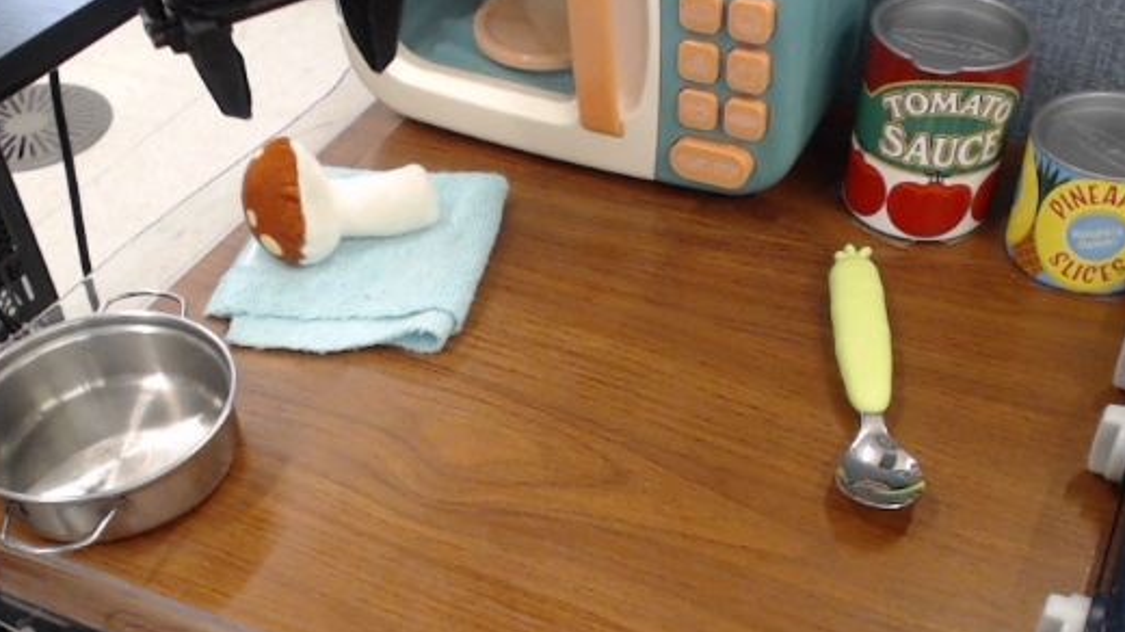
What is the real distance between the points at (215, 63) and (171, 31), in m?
0.017
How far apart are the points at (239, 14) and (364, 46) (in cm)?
5.9
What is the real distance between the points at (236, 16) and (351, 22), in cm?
6.0
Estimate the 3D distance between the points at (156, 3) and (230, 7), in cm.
2.5
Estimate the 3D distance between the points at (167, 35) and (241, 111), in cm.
4.3
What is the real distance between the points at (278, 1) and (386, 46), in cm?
4.7
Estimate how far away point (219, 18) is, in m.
0.453
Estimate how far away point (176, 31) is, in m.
0.455
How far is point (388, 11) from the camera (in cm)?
48.5
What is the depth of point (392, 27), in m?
0.493
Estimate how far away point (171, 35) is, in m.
0.455
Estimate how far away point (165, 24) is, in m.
0.450
